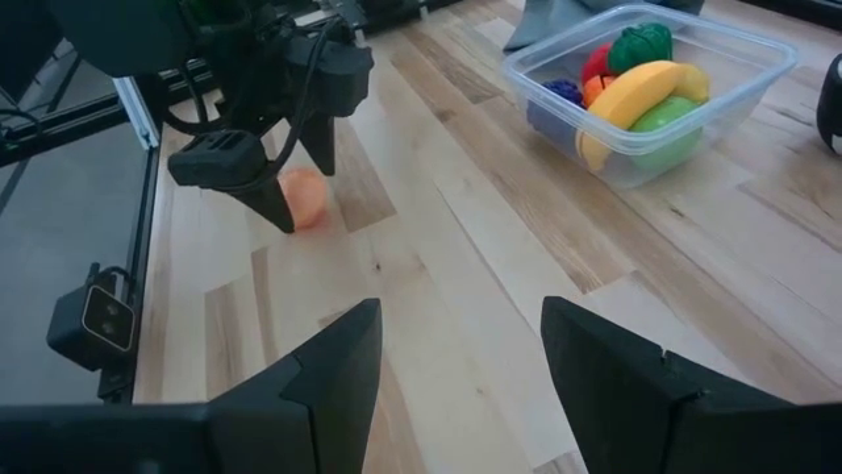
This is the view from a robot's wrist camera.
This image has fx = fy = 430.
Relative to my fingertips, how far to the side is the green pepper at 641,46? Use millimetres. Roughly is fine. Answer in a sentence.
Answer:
The side offset from the fingertips to the green pepper at 641,46 works out to 164 mm right.
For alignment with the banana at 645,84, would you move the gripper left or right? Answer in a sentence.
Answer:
For alignment with the banana at 645,84, the direction of travel is right.
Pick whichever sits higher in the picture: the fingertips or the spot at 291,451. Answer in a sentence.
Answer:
The fingertips are higher in the picture.
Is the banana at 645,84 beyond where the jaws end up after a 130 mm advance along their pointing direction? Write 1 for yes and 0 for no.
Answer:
1
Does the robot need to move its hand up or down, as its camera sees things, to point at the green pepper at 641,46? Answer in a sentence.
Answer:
To aim directly at the green pepper at 641,46, the end effector must shift, in its own camera frame, up.
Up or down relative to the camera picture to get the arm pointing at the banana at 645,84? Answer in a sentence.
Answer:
As shown by the wrist cam, the gripper reaches the banana at 645,84 in aim by moving up.
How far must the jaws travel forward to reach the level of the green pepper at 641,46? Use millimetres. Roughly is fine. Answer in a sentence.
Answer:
Along the gripper's pointing direction, the green pepper at 641,46 lies ahead of the fingertips by 276 mm.
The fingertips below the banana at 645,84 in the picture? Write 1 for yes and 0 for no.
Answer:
1.
